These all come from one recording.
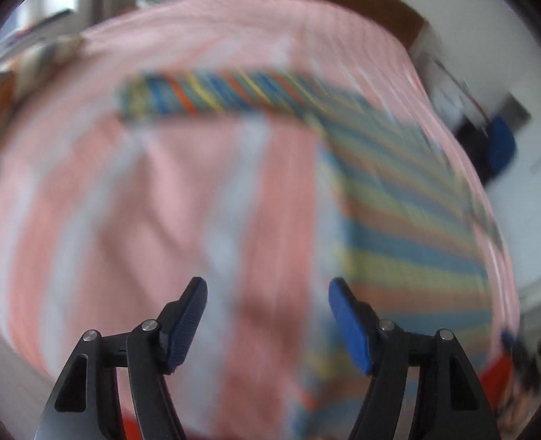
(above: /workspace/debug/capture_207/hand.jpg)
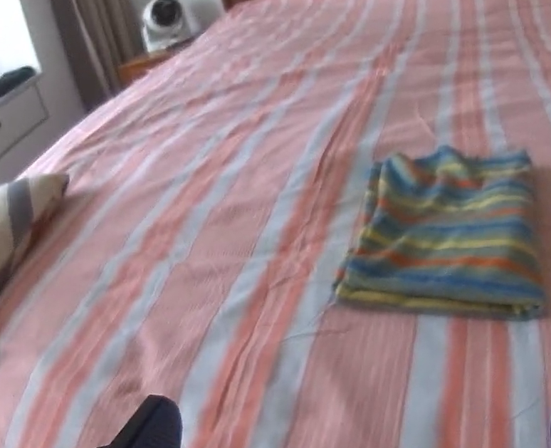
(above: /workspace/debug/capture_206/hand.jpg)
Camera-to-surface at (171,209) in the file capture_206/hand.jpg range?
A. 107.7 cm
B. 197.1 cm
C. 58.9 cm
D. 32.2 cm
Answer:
C. 58.9 cm
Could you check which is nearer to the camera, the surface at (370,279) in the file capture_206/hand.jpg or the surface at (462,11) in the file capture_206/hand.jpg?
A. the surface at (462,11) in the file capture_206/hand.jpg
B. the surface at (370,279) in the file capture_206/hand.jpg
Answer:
B. the surface at (370,279) in the file capture_206/hand.jpg
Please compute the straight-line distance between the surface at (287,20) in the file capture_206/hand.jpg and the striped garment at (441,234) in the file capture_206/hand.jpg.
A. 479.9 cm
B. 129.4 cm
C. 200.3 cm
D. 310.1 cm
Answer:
B. 129.4 cm
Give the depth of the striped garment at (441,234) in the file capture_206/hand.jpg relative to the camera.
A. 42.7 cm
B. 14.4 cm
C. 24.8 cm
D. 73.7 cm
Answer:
A. 42.7 cm
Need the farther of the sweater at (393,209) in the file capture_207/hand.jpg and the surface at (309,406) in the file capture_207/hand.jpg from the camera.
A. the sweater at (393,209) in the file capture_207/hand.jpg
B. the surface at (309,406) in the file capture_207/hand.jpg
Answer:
A. the sweater at (393,209) in the file capture_207/hand.jpg
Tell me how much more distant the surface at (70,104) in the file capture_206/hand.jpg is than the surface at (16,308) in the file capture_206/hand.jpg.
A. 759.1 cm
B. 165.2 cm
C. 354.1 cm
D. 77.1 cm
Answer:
B. 165.2 cm
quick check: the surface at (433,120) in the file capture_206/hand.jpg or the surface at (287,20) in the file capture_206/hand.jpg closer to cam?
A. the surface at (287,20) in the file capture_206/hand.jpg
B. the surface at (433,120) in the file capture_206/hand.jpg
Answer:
B. the surface at (433,120) in the file capture_206/hand.jpg
